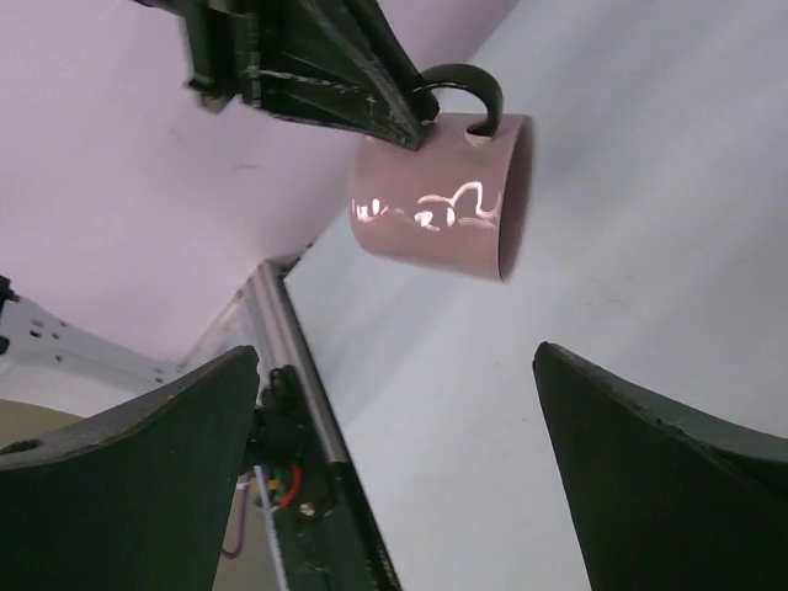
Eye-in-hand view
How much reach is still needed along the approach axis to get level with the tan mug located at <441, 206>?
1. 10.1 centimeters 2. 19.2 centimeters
1.
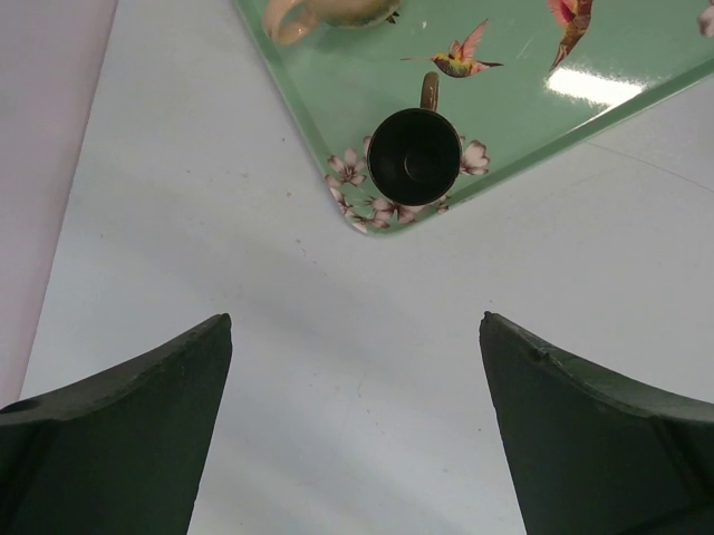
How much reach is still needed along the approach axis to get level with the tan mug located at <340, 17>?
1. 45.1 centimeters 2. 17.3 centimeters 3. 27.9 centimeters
3.
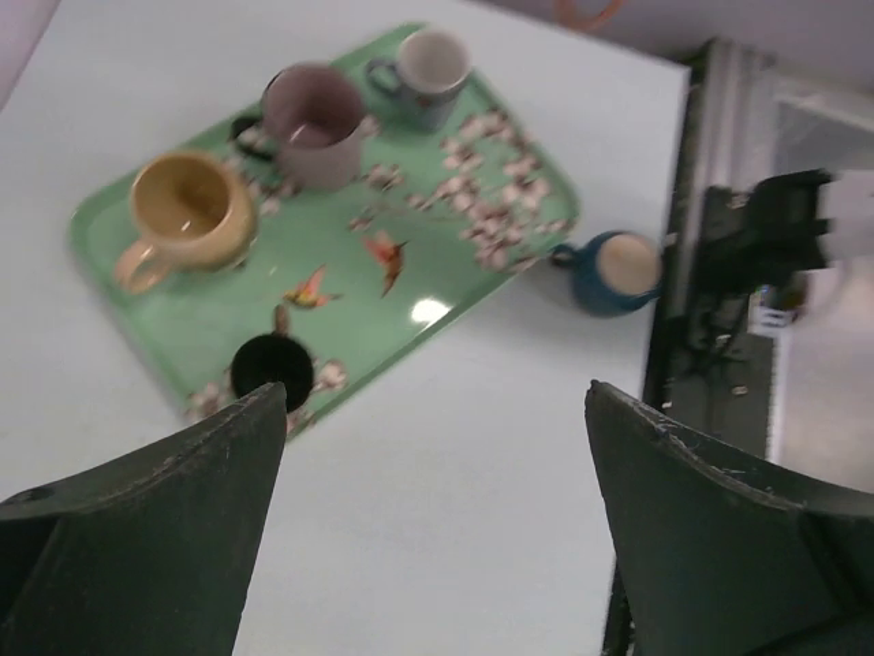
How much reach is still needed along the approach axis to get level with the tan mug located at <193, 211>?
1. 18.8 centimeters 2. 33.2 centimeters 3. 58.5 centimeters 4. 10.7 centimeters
2.
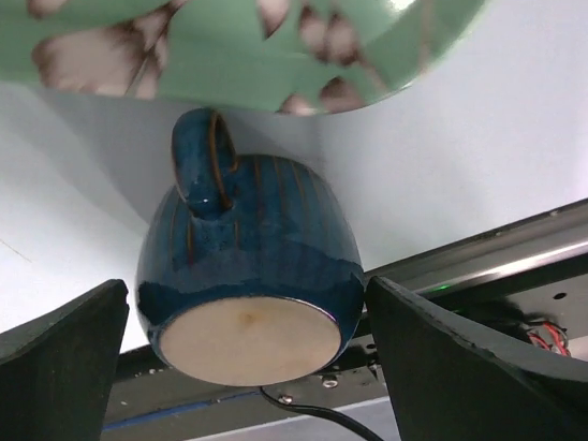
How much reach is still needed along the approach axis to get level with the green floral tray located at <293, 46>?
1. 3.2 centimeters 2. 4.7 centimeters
2.
